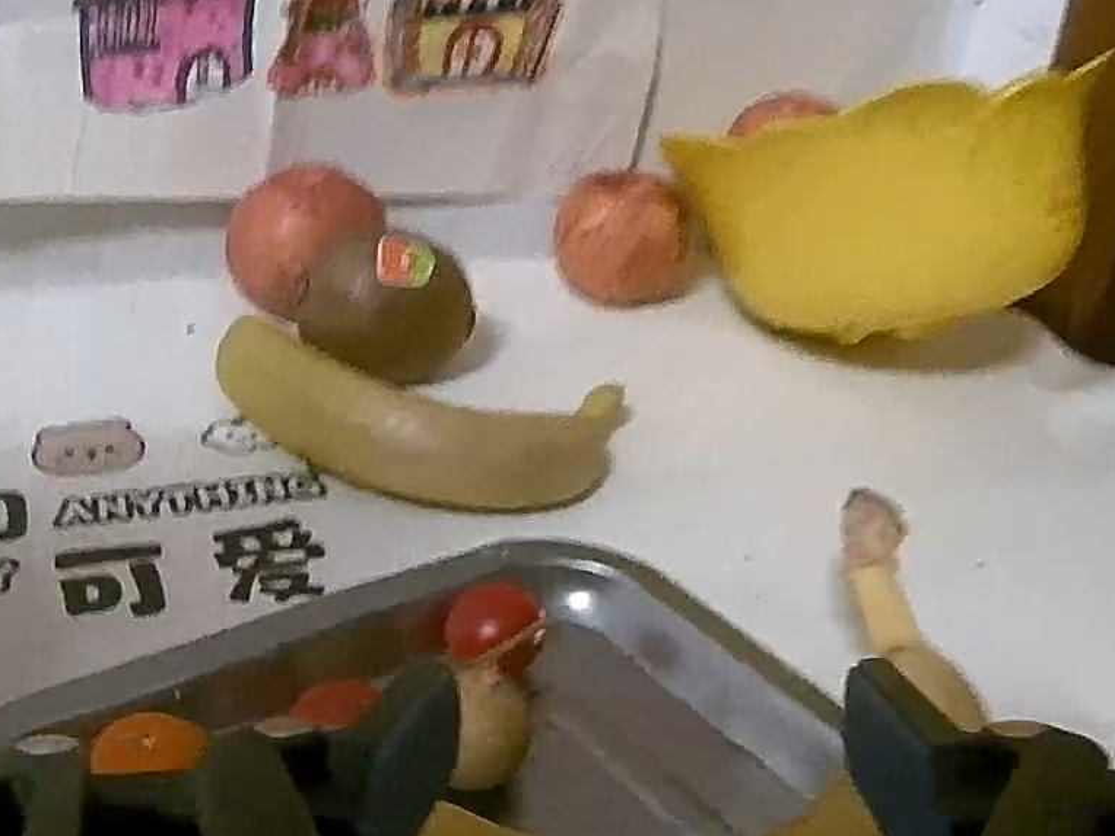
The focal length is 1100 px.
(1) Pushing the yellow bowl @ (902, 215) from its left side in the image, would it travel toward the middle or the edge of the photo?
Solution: the edge
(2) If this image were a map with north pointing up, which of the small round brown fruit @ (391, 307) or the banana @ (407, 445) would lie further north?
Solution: the small round brown fruit
